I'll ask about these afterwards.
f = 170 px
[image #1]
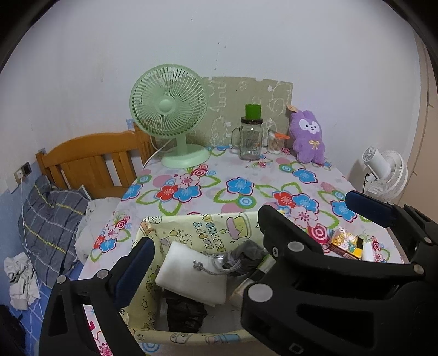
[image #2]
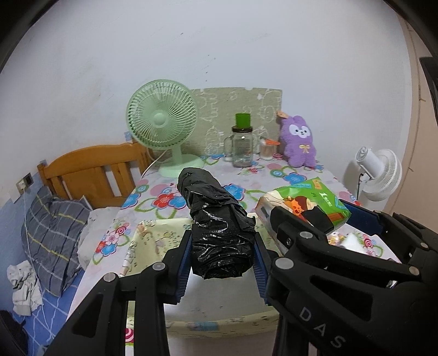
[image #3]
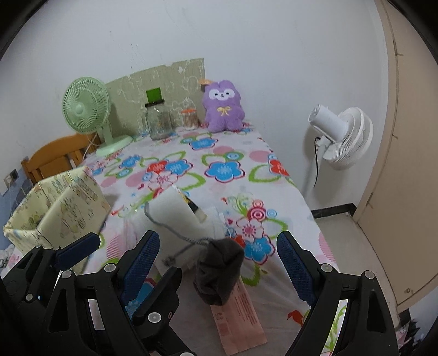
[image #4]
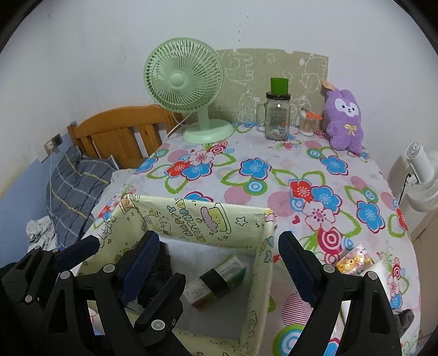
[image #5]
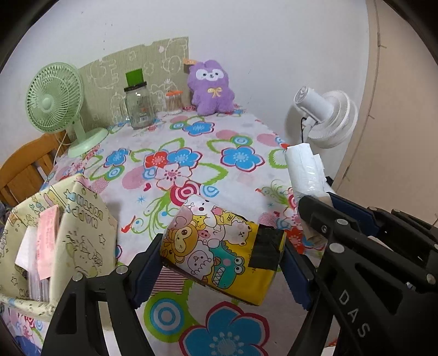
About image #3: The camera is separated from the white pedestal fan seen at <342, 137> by 50.0 centimeters.
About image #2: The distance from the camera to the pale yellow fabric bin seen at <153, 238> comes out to 25.0 centimeters.
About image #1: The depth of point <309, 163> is 55.5 centimeters.
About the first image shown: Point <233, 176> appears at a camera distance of 48.4 centimeters.
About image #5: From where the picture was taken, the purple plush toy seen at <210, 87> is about 44.8 centimeters away.
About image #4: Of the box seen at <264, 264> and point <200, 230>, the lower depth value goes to the box seen at <264, 264>.
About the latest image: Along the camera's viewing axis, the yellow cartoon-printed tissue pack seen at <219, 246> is 9.8 centimeters out.
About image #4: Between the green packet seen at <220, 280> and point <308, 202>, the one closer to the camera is the green packet seen at <220, 280>.
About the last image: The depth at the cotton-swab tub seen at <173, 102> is 48.9 centimeters.
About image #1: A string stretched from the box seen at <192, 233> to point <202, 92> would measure 35.6 centimeters.
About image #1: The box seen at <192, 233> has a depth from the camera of 22.5 centimeters.
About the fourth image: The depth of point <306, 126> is 49.6 centimeters.
